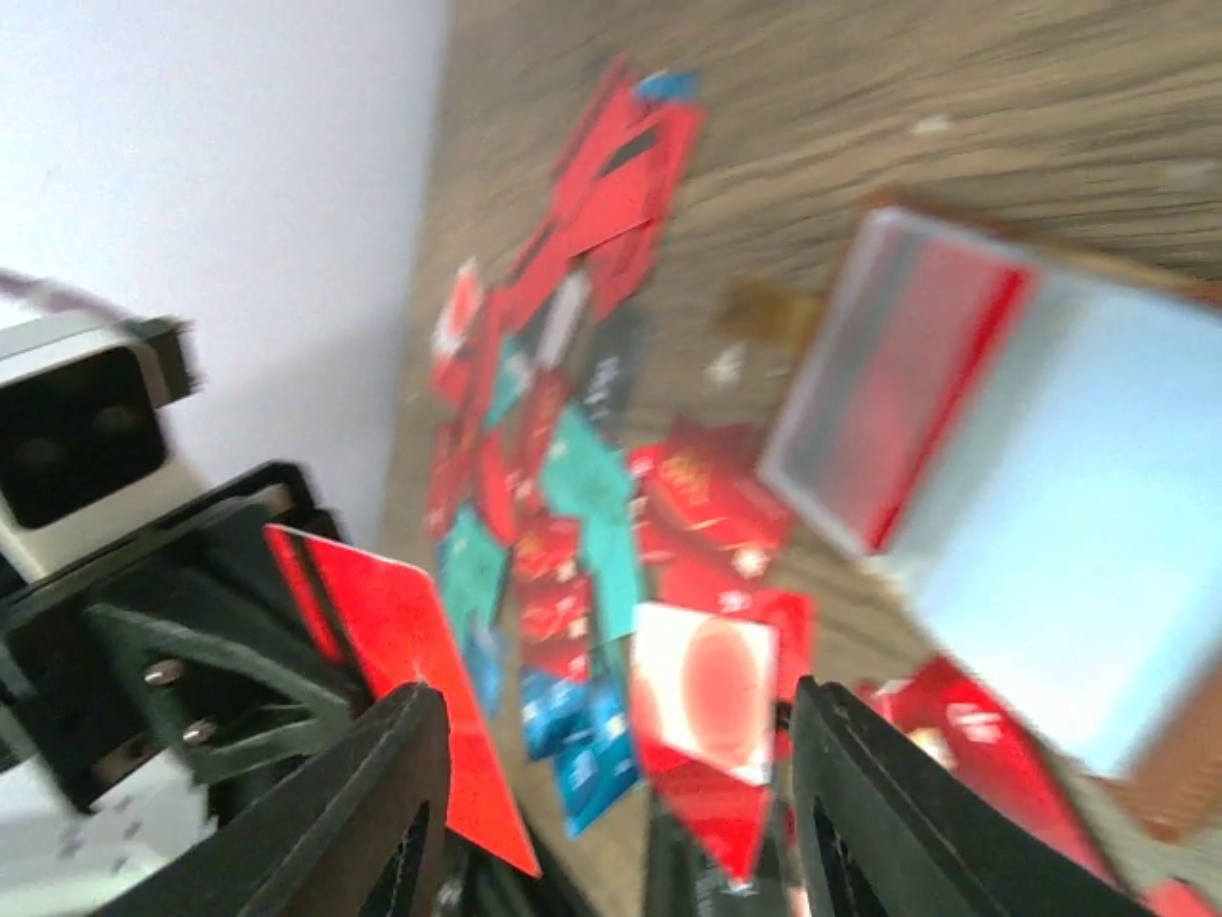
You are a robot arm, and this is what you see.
**Using the camera axes x forward, y right, z down, what are the x, y, z coordinates of the red card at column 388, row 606 in cm?**
(15.0, -4.4, 3.0)

**Assuming the axes x forward, y right, z down, what is the location of the red circle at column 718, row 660 in cm relative to the camera?**
(28.2, 4.2, 7.6)

